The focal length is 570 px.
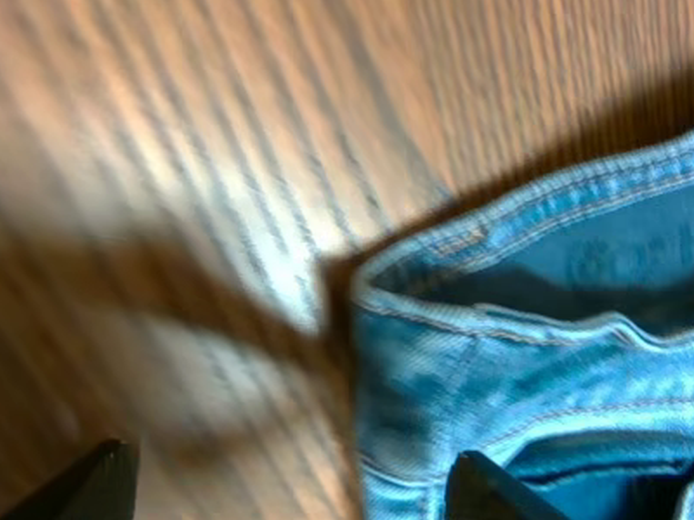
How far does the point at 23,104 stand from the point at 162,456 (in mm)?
63

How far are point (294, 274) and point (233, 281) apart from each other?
1.2cm

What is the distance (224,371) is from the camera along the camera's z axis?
0.101m

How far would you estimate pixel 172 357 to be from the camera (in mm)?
95

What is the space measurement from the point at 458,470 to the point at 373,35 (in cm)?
7.5

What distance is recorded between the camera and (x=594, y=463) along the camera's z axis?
146 mm

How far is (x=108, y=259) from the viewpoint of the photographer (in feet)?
0.283

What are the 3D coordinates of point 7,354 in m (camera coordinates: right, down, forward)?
(-0.052, 0.015, 0.082)

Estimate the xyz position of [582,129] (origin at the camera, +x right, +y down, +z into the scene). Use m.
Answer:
(0.052, -0.029, 0.132)

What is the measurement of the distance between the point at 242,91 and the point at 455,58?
0.044 m

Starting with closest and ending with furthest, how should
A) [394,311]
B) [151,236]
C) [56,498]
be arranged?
1. [56,498]
2. [151,236]
3. [394,311]

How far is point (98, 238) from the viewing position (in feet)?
0.279

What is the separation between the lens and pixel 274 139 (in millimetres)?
96

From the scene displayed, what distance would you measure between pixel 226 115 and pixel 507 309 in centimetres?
7.1

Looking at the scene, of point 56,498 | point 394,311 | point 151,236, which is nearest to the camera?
point 56,498

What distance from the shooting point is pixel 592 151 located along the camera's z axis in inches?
5.32

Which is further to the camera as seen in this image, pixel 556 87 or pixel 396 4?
pixel 556 87

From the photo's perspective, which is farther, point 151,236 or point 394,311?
point 394,311

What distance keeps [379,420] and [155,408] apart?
4.6 cm

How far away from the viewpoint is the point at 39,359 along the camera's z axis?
8.4 cm

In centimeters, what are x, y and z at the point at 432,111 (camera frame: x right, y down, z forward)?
(1.6, -2.8, 11.1)

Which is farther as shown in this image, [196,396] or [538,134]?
[538,134]

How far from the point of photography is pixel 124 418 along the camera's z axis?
9.3 cm
